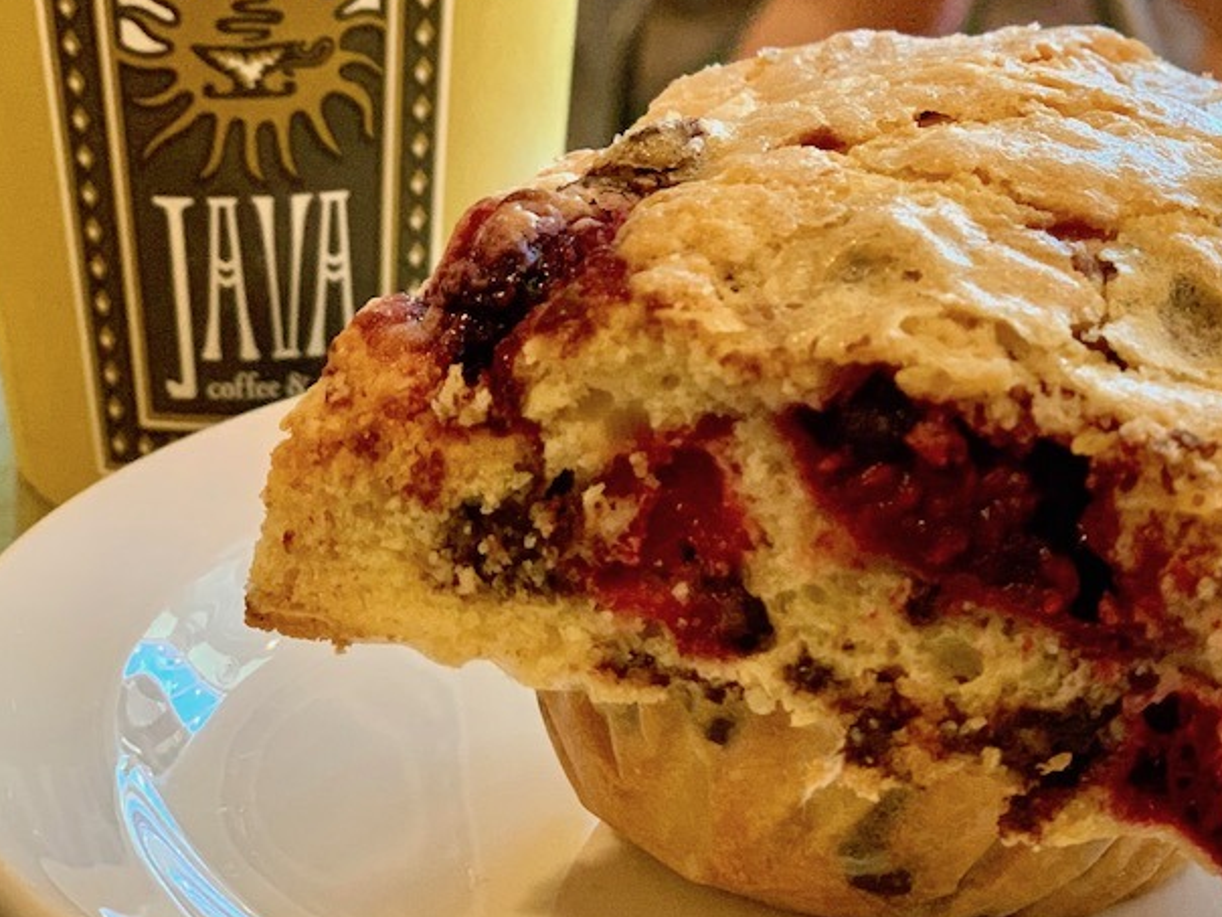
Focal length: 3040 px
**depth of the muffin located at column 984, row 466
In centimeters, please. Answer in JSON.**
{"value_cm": 25.6}

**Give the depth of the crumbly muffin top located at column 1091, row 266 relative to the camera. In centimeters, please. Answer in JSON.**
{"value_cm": 26.9}

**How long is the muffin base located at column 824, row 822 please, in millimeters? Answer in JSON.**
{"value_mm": 56}

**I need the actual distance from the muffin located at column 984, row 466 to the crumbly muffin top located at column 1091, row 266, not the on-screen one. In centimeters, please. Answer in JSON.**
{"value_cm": 2.4}

